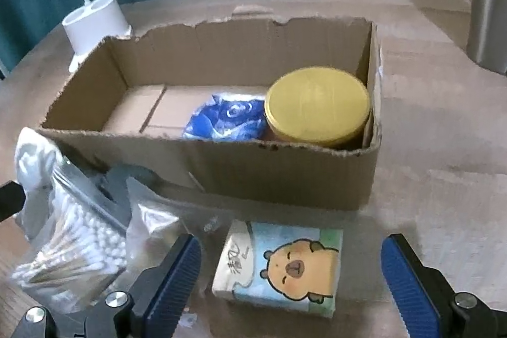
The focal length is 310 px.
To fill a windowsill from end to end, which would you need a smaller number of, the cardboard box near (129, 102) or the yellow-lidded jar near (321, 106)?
the cardboard box
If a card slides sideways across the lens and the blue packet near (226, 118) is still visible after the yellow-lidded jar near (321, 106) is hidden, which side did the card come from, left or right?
right
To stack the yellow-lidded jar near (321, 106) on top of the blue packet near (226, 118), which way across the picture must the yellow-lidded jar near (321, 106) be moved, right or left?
left
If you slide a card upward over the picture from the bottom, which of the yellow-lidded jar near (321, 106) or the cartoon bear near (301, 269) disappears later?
the yellow-lidded jar
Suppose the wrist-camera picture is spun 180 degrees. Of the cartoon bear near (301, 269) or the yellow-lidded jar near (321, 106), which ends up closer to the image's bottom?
the yellow-lidded jar
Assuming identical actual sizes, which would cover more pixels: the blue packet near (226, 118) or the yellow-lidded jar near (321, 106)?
the yellow-lidded jar
